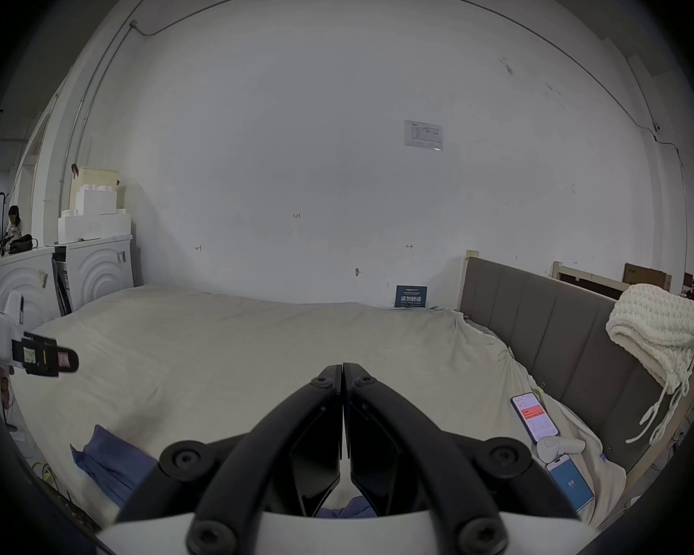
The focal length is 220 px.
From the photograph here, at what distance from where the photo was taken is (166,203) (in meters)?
1.121

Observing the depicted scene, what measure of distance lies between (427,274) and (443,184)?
1.670 feet

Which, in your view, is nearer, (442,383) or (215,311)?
(442,383)

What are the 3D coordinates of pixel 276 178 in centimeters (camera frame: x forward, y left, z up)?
(109.6, 38.4, 53.3)

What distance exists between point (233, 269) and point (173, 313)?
18.28 inches

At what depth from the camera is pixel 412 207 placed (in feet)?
3.665

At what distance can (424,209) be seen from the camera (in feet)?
3.667

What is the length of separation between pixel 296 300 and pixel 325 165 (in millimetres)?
747

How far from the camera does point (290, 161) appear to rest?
3.529ft

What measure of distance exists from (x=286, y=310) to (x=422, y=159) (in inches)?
41.58

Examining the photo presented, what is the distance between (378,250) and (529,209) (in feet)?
3.446

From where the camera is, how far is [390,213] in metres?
1.127

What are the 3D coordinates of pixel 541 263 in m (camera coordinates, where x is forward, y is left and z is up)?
(1.148, -1.330, 0.084)

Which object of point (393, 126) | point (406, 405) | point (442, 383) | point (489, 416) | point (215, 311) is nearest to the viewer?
point (406, 405)

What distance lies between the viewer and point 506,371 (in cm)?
53.1

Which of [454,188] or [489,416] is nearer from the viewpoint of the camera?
[489,416]

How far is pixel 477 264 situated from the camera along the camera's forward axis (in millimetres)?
974

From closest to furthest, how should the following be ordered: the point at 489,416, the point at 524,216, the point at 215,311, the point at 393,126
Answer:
1. the point at 489,416
2. the point at 215,311
3. the point at 393,126
4. the point at 524,216

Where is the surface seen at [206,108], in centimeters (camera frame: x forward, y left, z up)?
(98.4, 92.2, 108.8)

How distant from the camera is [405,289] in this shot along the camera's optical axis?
1.207 meters

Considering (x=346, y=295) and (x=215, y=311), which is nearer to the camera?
(x=215, y=311)

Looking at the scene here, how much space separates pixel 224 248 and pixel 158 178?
783 mm

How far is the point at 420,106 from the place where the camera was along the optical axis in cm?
98.6
